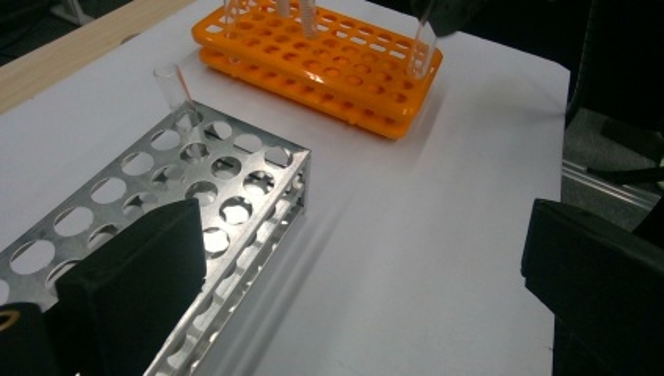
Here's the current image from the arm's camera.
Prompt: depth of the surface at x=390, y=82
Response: roughly 32.7 centimeters

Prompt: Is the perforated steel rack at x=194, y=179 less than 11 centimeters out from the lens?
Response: no

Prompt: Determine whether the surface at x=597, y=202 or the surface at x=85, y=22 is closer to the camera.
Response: the surface at x=597, y=202

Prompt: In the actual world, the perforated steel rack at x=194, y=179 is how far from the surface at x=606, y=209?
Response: roughly 145.6 centimeters

